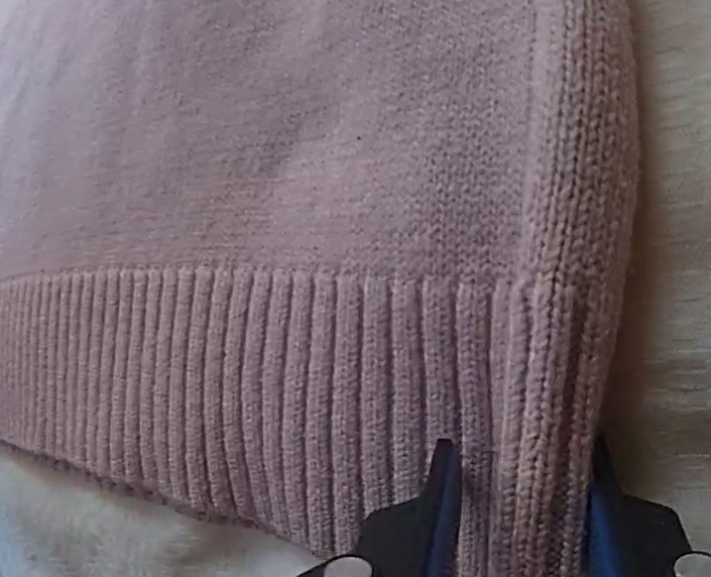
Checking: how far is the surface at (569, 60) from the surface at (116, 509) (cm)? It comes to 21.5 centimeters.
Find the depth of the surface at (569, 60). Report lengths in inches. Approximately 4.0 inches.
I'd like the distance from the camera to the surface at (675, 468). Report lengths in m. Estimated at 0.099 meters.
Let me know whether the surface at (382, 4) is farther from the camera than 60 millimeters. Yep.
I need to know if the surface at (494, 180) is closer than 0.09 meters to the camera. Nope.
